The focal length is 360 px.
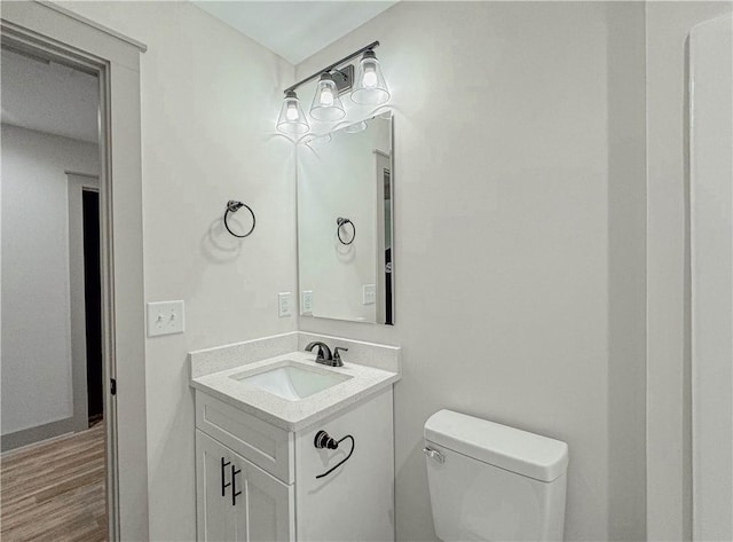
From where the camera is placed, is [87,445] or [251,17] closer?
[251,17]

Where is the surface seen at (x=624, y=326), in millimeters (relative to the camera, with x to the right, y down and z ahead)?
(720, 153, 1016)

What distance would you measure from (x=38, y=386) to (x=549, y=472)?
3.49 metres

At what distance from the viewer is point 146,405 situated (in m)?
1.33

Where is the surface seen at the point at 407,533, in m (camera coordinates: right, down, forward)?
(0.16, 1.06, 1.47)

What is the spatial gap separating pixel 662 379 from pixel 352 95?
1.44 metres

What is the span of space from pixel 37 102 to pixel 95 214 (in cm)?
124

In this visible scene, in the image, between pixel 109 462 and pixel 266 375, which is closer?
pixel 109 462

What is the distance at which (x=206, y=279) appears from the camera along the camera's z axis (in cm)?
150

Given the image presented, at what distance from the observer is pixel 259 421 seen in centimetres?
118

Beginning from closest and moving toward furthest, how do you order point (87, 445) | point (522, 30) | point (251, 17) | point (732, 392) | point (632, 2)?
point (732, 392)
point (632, 2)
point (522, 30)
point (251, 17)
point (87, 445)

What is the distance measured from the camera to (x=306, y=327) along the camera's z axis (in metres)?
1.86

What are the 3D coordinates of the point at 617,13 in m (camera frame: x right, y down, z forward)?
(0.70, -0.72, 1.02)

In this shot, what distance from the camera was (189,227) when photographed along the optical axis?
1451 mm

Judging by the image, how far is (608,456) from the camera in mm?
1049

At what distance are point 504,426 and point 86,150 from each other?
355cm

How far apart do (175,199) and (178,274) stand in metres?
0.29

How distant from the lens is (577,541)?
111cm

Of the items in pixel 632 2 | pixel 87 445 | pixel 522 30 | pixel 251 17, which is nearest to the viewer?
pixel 632 2

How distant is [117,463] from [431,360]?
3.83 ft

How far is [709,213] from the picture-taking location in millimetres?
807

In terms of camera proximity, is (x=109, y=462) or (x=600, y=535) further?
(x=109, y=462)

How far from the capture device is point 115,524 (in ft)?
4.16
